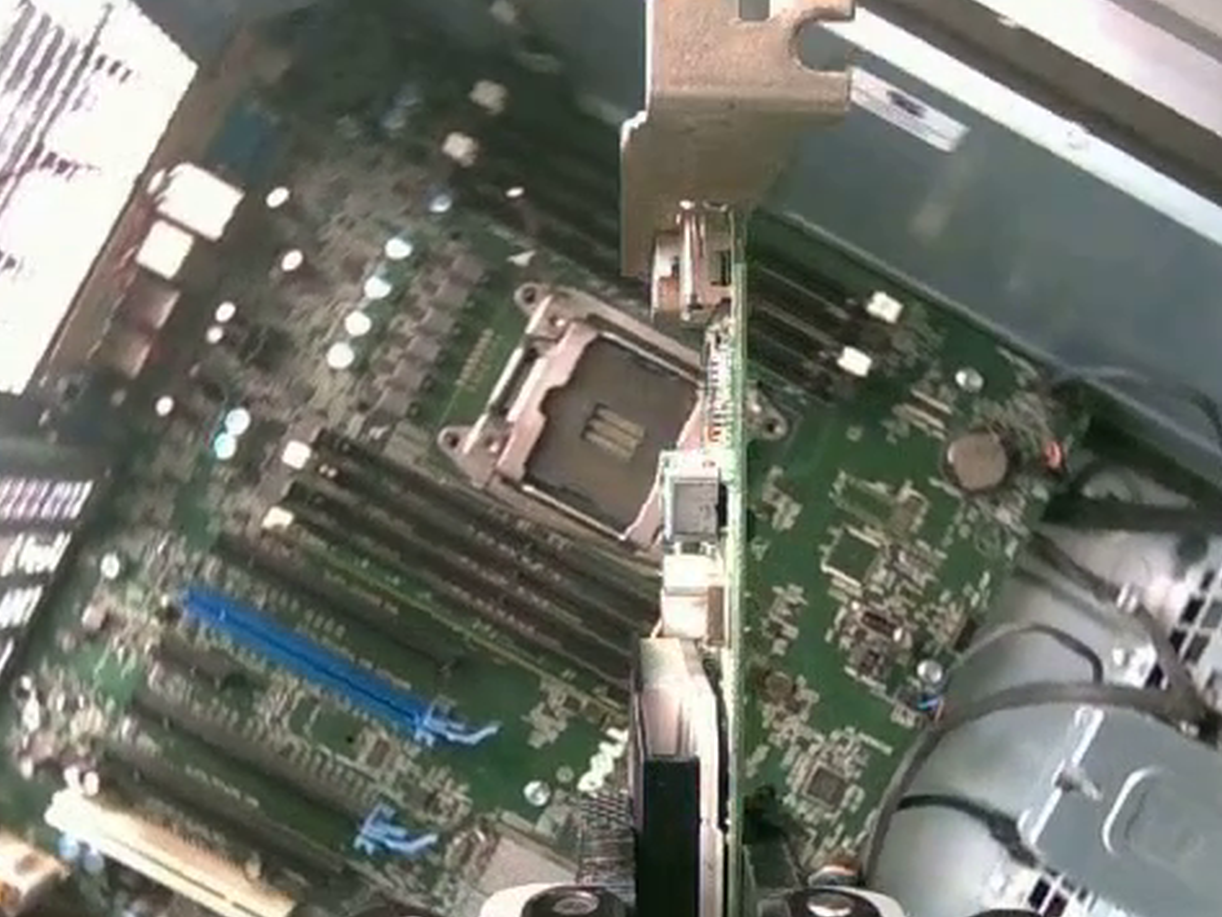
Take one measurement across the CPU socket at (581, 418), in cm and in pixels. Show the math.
Physical size: about 7.4 cm
Opposite edges: (535, 512), (632, 318)
Apparent size = sqrt((632 - 535)^2 + (512 - 318)^2) = 217 px
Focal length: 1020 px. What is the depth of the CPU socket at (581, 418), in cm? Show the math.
Depth = focal length * physical size / apparent size = 1020 * 7.4 / 217 = 34.8 cm
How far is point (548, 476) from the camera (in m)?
0.345
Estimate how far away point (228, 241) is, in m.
0.336
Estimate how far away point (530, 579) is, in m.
0.344
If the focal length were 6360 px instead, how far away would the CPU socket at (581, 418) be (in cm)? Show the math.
Depth = focal length * physical size / apparent size = 6360 * 7.4 / 217 = 216.9 cm
